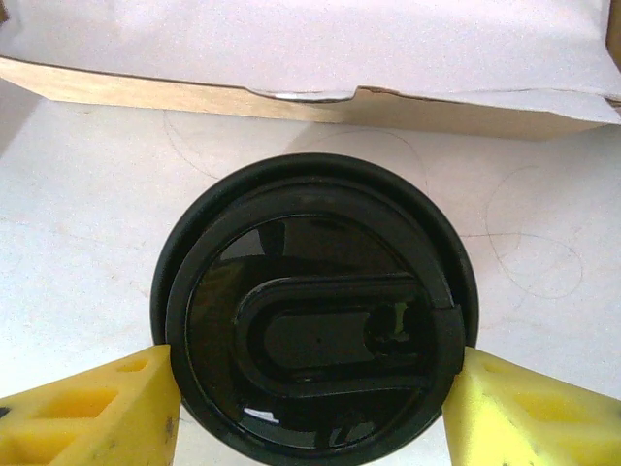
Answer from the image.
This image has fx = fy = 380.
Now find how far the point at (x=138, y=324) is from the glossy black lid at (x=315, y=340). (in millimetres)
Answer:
105 millimetres
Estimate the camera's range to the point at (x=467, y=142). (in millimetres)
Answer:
161 millimetres
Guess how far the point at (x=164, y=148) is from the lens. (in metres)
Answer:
0.159 metres
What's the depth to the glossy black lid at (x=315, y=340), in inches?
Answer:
3.6 inches
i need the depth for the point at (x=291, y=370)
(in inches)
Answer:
3.7 inches
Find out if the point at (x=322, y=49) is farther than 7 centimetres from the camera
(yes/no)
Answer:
yes
